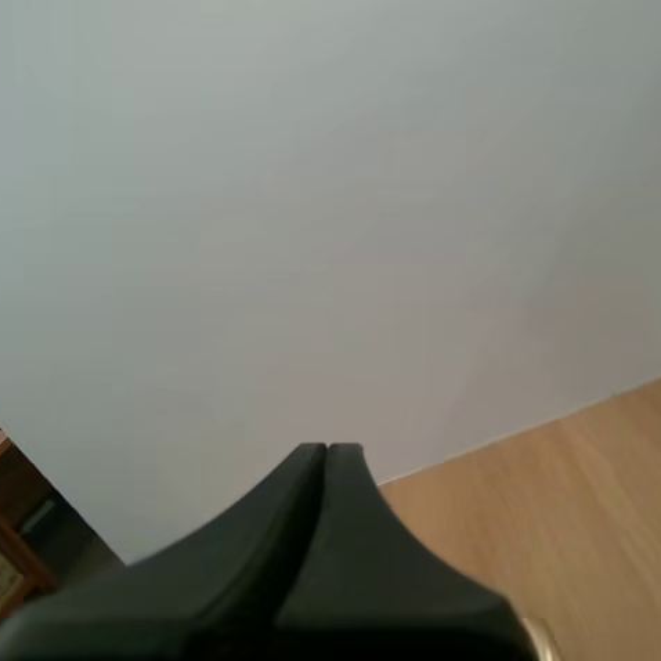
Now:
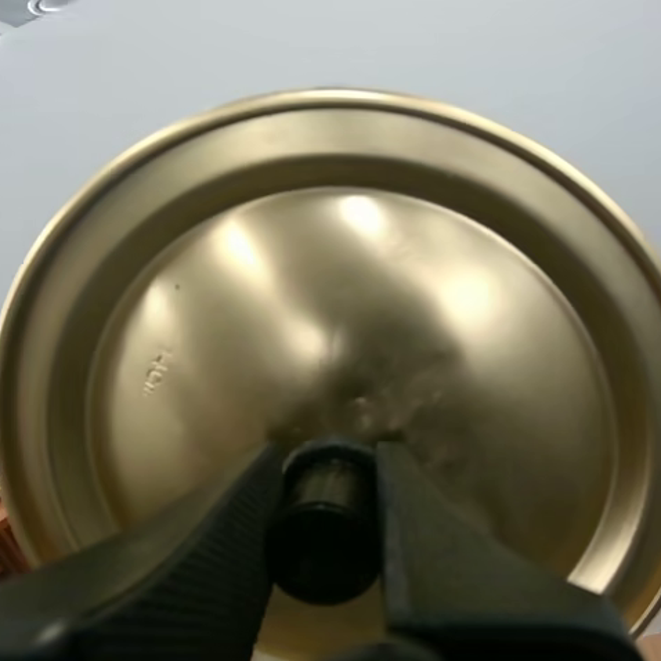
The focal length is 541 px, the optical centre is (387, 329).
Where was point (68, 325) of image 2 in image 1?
out of view
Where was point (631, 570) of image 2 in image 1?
out of view
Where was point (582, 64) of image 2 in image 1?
out of view
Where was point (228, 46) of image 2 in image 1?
out of view
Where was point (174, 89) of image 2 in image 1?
out of view
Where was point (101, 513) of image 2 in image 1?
out of view
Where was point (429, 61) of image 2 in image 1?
out of view
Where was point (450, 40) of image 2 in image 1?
out of view
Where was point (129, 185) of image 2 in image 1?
out of view
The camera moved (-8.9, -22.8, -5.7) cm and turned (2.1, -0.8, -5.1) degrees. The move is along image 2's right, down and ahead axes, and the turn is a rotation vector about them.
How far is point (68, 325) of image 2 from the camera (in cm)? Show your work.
Same point in image 1: out of view, so can't triangulate
Estimated depth ≈ 14.9 cm
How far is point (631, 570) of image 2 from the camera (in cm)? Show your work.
Same point in image 1: out of view, so can't triangulate
Estimated depth ≈ 14.8 cm
